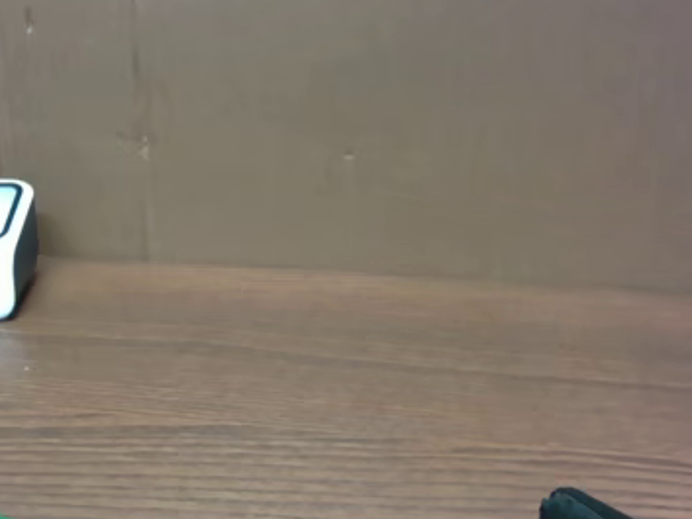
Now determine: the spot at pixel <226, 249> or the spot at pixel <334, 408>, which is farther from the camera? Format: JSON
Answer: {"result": "spot at pixel <226, 249>"}
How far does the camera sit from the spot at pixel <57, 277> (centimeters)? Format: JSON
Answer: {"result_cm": 57.9}
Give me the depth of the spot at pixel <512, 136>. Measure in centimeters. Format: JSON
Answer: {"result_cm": 59.2}
